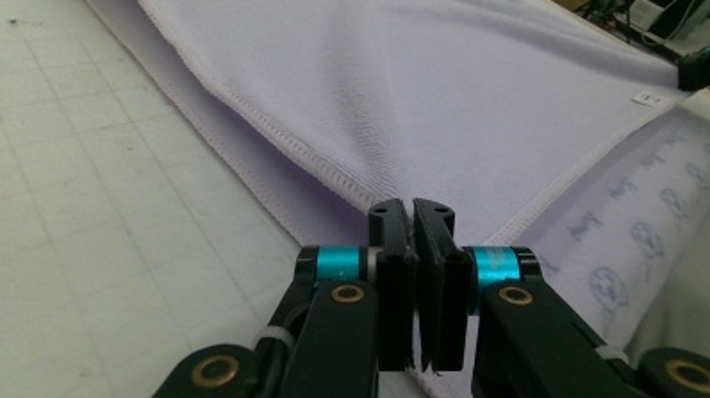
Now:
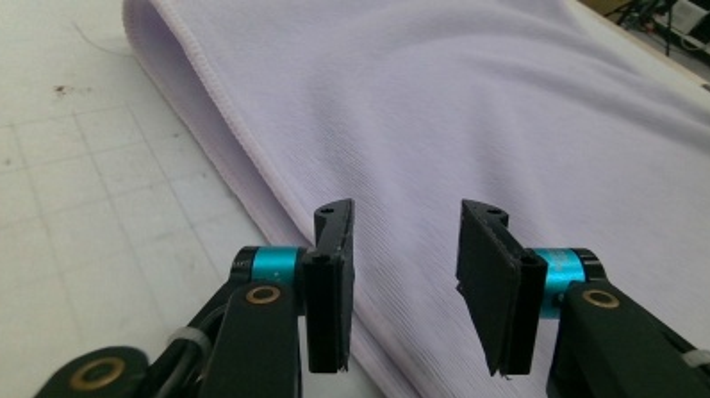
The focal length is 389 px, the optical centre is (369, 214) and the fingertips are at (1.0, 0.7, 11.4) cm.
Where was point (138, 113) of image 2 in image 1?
[86, 42]
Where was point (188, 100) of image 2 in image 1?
[133, 32]
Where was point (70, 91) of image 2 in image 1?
[22, 24]
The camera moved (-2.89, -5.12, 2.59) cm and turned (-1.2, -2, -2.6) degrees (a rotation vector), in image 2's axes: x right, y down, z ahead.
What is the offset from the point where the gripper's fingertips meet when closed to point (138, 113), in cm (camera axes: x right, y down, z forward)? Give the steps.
In image 1: (86, 42)
Lens distortion: small
Corrected for the turn = (86, 42) rotated by (1.2, 2, 2.6) degrees = (112, 24)
Shift in y = 24 - 113 = -89 px
Pixels from centre = 24 - 214 = -190 px
Depth = (focal length × move down - pixels from centre × move ahead) / shift = (389 × (-5.12) - (-190) × 2.59) / (-89) = (-1991.68 - (-492.1)) / (-89) = -1499.58 / (-89) = 16.8 cm
Right of the camera ≈ -10.1 cm
Down from the camera ≈ -4.4 cm
From the fingertips = (right, down, depth) - fingertips = (-10.1, -4.4, 16.8) - (1.0, 0.7, 11.4) = (-11.1, -5.1, 5.4) cm
Is that point where the fingertips would close? no
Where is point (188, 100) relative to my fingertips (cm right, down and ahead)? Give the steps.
In image 1: (133, 32)
Lens distortion: small
Corrected for the turn = (133, 32) rotated by (1.2, 2, 2.6) degrees = (157, 16)
Shift in y = 16 - 100 = -84 px
Pixels from centre = 16 - 214 = -198 px
Depth = (focal length × move down - pixels from centre × move ahead) / shift = (389 × (-5.12) - (-198) × 2.59) / (-84) = (-1991.68 - (-512.82)) / (-84) = -1478.86 / (-84) = 17.6 cm
Right of the camera = (x - centre x) × depth / focal length = (188 - 369) × 17.6 / 389 = -8.2 cm
Down from the camera = (y - centre y) × depth / focal length = (100 - 214) × 17.6 / 389 = -5.2 cm
From the fingertips = (right, down, depth) - fingertips = (-8.2, -5.2, 17.6) - (1.0, 0.7, 11.4) = (-9.2, -5.9, 6.2) cm
Is that point where the fingertips would close? no
